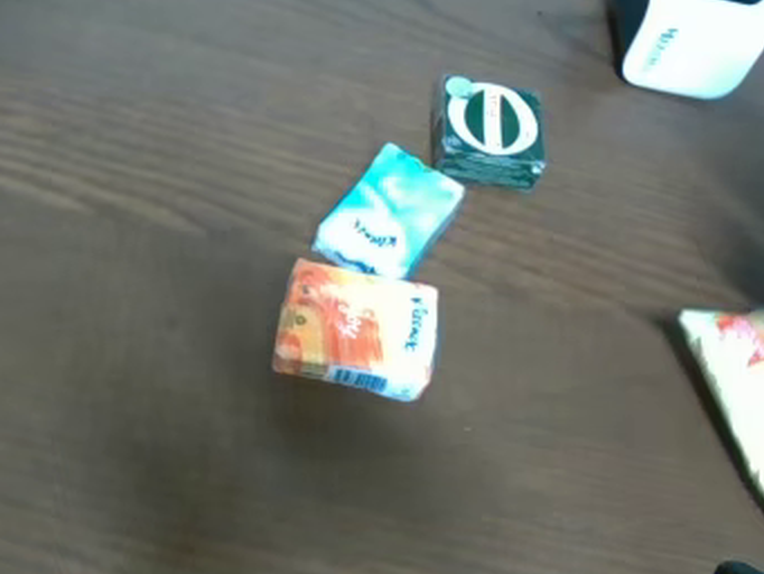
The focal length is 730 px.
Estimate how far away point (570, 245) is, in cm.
43.1
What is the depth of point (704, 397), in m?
0.400
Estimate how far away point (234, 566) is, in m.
0.312
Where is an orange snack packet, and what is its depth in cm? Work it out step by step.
Location: (355, 339)
Edges: (280, 314), (436, 347)
Size in the image = √((436 - 280)² + (347 - 314)²) = 159 px
Physical size ≈ 7.6 cm
Distance from the camera = focal length × physical size / size in the image = 730 × 7.6 / 159 = 34.9 cm
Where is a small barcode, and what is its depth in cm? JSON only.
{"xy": [370, 382], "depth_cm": 34.7}
